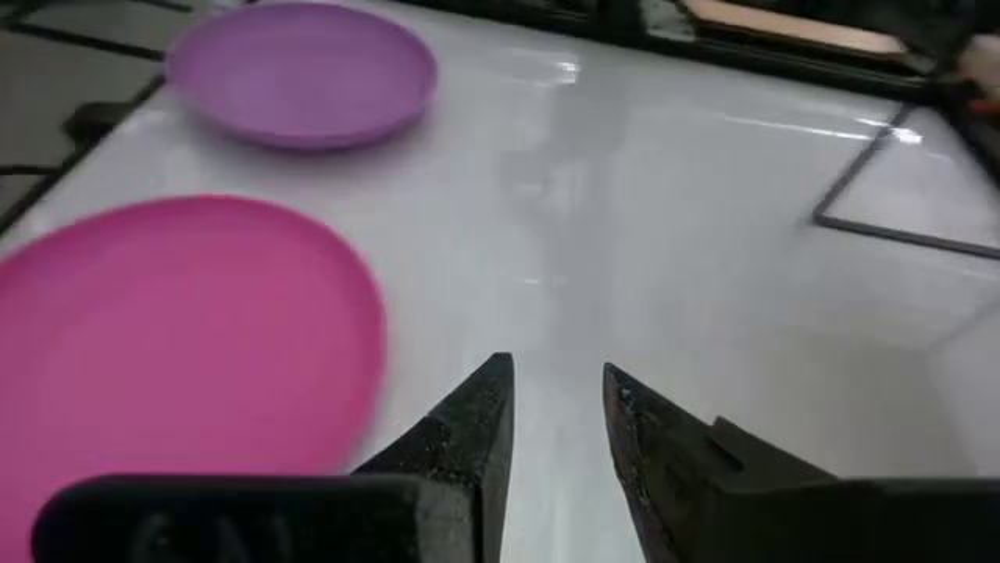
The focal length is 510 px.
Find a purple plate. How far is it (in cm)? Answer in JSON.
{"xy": [307, 75], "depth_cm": 40.8}
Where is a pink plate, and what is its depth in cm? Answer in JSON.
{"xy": [192, 315], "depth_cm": 26.0}
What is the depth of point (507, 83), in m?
0.44
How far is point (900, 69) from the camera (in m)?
0.50
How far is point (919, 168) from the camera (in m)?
0.43
